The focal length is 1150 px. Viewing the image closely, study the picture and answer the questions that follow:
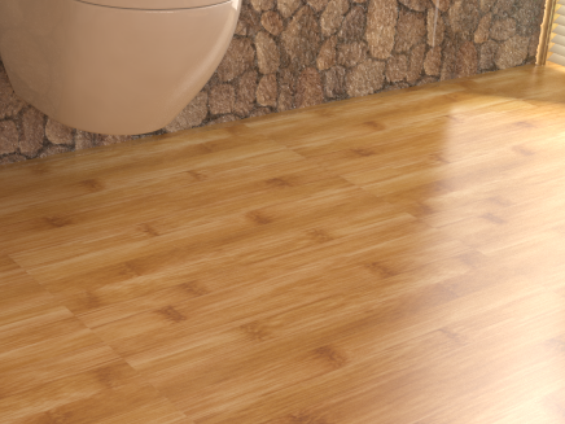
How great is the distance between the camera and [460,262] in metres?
2.32

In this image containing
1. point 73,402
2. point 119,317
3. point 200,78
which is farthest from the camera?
point 200,78

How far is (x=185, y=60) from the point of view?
7.17ft

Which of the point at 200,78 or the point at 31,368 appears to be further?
the point at 200,78

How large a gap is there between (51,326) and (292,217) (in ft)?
2.18

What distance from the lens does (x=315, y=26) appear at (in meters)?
2.99

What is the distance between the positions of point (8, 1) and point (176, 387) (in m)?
0.94

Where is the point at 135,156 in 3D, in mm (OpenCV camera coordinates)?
(-347, -131, 2717)

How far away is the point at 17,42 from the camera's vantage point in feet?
7.72

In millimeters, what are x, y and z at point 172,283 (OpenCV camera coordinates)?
(-206, 134, 2156)

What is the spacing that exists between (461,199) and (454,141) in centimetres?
37

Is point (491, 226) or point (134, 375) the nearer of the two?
point (134, 375)

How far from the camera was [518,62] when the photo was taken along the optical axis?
140 inches

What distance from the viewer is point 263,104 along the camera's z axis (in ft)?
9.79

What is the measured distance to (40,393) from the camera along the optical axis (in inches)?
70.7

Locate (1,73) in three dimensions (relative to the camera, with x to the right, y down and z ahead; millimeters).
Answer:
(-607, -299, 2498)

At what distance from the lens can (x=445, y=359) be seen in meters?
1.97

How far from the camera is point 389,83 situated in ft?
10.6

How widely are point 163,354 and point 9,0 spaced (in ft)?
2.80

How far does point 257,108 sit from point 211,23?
0.82 m

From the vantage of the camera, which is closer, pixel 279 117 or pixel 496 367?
pixel 496 367

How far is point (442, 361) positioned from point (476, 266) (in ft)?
1.28

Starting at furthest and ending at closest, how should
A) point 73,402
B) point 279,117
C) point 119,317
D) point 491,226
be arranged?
point 279,117, point 491,226, point 119,317, point 73,402
